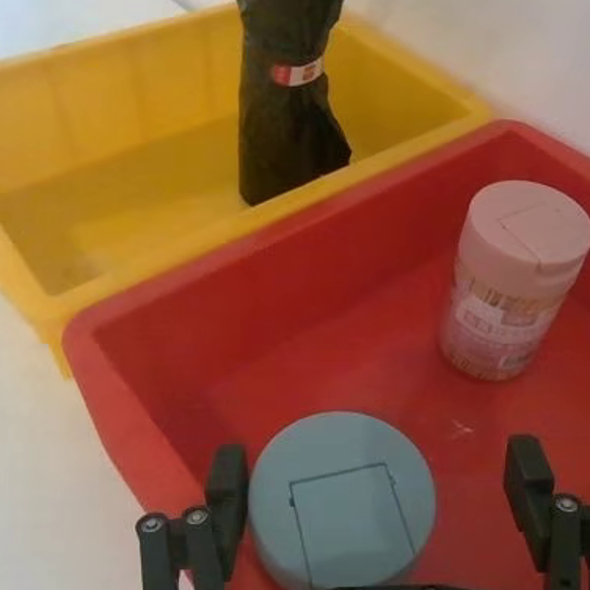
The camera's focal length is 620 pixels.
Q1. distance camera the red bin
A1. Approximately 0.194 metres

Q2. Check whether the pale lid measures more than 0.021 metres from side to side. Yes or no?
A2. Yes

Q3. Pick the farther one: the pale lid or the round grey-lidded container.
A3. The pale lid

